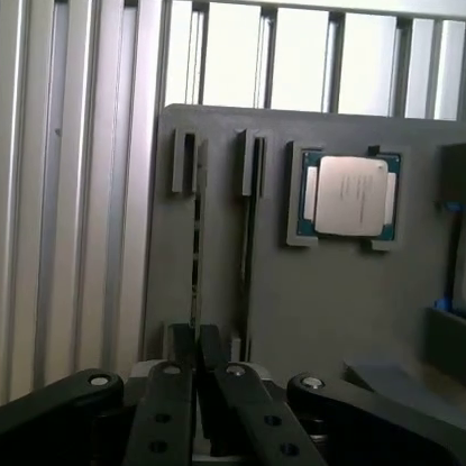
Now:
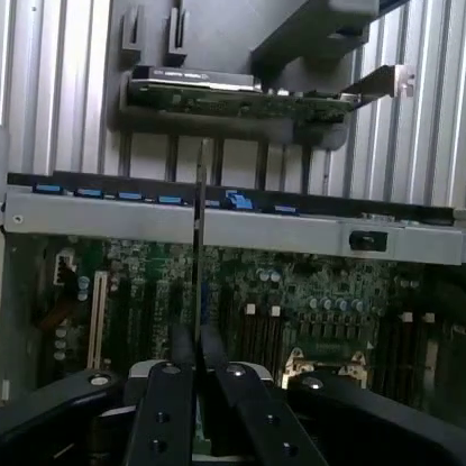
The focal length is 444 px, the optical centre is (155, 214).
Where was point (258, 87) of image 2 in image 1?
out of view
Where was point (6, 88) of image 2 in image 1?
hidden
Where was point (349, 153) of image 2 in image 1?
out of view
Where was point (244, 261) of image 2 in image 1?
out of view
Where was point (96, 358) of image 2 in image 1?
out of view
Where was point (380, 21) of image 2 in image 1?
out of view
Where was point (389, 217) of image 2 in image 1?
out of view
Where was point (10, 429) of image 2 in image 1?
on the gripper
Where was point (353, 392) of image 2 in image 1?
on the gripper
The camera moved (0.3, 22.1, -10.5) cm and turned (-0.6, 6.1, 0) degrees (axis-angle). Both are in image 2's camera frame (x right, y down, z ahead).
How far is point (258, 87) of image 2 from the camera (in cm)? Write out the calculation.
Same point in image 1: out of view, so can't triangulate
Depth ~ 30.1 cm
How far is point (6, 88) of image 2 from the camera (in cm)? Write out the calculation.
Same point in image 1: hidden, so can't triangulate
Depth ~ 35.6 cm
